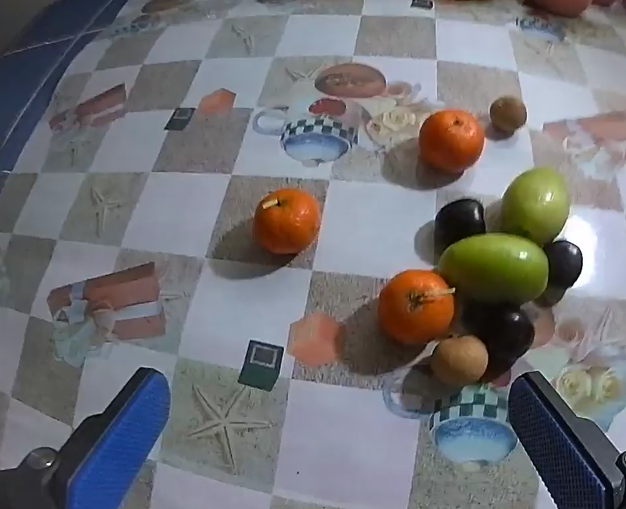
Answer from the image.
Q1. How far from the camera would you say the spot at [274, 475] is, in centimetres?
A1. 18.2 centimetres.

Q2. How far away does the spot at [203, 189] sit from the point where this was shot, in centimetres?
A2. 26.4 centimetres.

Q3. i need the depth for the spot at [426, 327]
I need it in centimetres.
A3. 17.9 centimetres.

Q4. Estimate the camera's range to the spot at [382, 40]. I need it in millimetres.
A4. 303 millimetres.

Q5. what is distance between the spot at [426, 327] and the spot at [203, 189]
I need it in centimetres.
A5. 16.9 centimetres.

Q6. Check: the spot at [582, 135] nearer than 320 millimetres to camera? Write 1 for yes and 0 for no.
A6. 1

